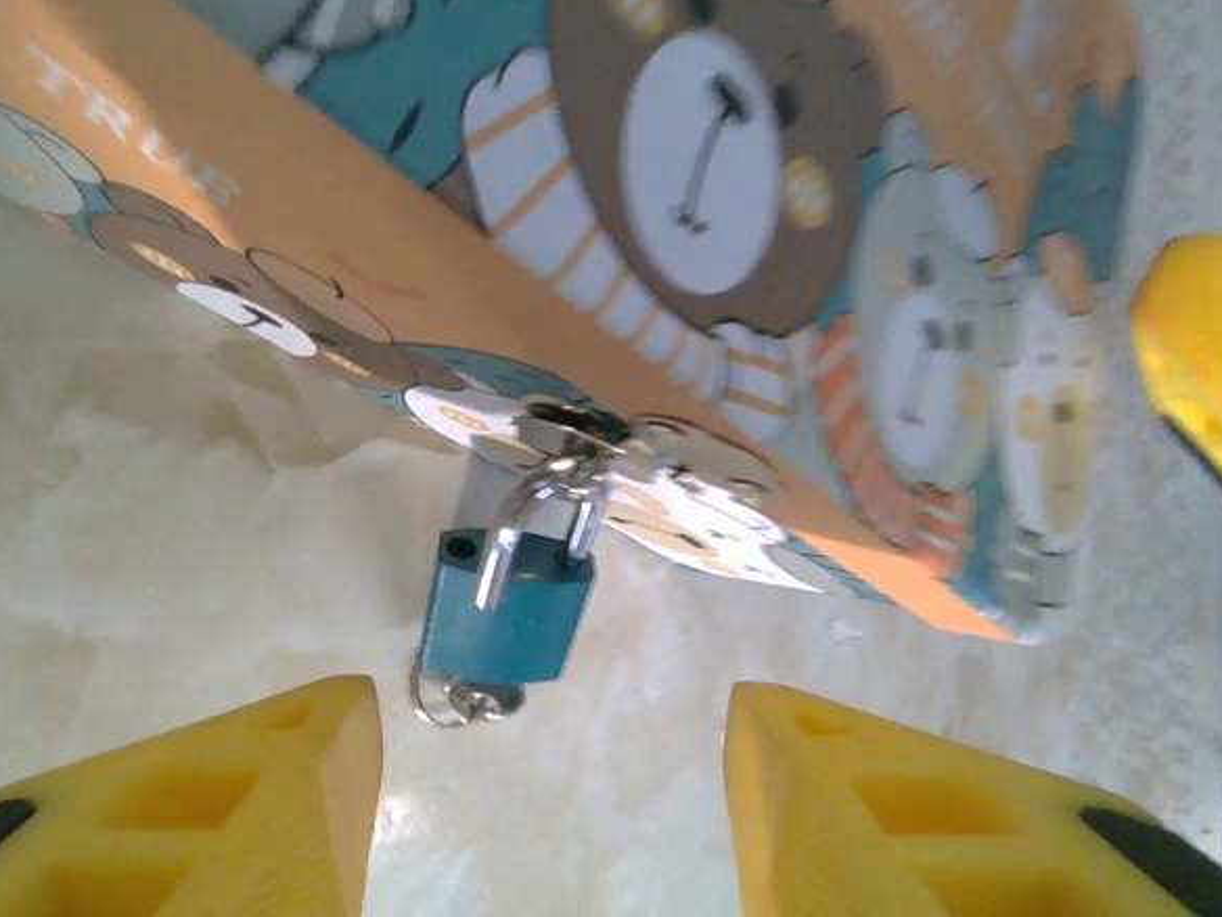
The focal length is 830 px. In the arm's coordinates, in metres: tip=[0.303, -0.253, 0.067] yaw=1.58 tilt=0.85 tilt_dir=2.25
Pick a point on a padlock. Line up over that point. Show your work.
Padlock: pixel (505, 620)
Spot straight below the gripper: (336, 640)
Gap right in the image ≈ 0.012 m
Gap up in the image ≈ 0.006 m
Image right, in the arm's axes = (cos(yaw), sin(yaw)) = (cos(1.58), sin(1.58)) = (-0.009, 1.000)
Image up, in the arm's axes = (-sin(yaw), cos(yaw)) = (-1.000, -0.009)
Move = gap right × image right + gap up × image up = 0.012 × (-0.009, 1.000) + 0.006 × (-1.000, -0.009) = (-0.006, 0.012) m
Target = tip + move = (0.303, -0.253) + (-0.006, 0.012) = (0.297, -0.241) m
Distance to move = √((-0.006)² + 0.012²) = 0.013 m
Lined up before the move (within 0.02 m)? 0.013 < 0.02, so yes
